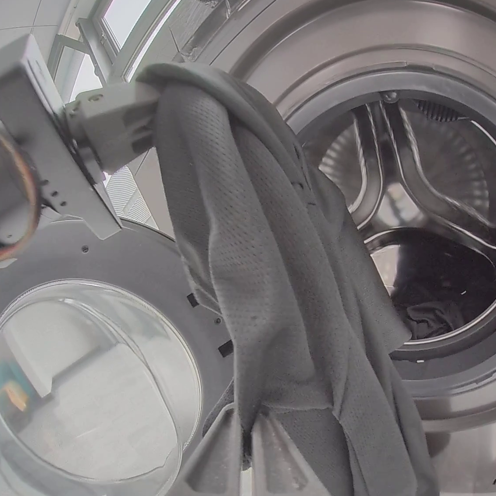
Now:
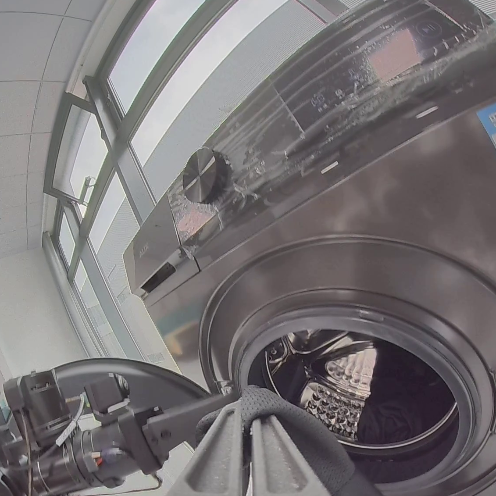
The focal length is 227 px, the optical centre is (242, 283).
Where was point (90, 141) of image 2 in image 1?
[84, 79]
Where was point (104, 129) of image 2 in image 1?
[98, 65]
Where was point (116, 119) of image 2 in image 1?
[111, 55]
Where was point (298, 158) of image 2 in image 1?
out of view
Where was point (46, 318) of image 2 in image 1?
hidden
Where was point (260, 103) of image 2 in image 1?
out of view
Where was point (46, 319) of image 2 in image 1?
hidden
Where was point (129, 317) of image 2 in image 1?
hidden
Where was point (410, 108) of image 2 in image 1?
out of view
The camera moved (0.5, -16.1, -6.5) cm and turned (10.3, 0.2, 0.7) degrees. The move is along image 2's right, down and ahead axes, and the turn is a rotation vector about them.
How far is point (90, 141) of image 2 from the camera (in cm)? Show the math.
In image 1: (84, 79)
Lens distortion: too large to triangulate
Depth ~ 169.6 cm
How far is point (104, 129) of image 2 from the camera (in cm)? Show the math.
In image 1: (98, 65)
Lens distortion: too large to triangulate
Depth ~ 135.0 cm
